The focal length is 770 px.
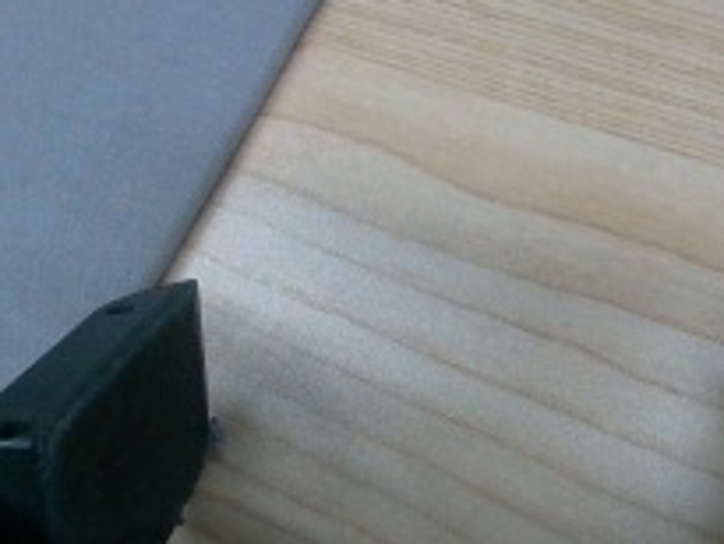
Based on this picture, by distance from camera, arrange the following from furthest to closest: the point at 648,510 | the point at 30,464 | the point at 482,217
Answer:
the point at 482,217 > the point at 648,510 > the point at 30,464

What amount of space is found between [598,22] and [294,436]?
9.3cm

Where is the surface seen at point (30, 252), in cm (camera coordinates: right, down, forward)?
(-5.1, -0.3, 12.3)

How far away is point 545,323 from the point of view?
111 mm

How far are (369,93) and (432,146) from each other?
0.052 ft

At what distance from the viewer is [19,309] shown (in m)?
0.118

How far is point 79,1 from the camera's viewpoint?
0.492ft

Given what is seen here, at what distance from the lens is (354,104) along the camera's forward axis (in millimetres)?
134

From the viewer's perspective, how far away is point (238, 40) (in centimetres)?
14.3

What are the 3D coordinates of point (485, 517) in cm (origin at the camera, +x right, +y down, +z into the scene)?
(1.6, 3.2, 9.9)

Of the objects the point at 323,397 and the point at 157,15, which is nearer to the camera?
the point at 323,397

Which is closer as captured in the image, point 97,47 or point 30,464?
point 30,464

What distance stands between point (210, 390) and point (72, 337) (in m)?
0.033

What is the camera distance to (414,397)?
0.352 feet

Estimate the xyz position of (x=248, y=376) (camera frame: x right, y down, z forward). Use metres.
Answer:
(-0.016, 0.015, 0.111)

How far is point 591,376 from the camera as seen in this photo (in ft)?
0.350

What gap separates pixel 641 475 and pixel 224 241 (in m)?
0.071

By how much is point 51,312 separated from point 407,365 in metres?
0.054

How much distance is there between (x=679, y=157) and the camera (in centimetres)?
12.4

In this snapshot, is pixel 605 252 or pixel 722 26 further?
pixel 722 26

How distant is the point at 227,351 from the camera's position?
0.113 metres

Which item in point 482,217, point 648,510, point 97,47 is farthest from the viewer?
point 97,47

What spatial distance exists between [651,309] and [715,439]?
2.1 centimetres
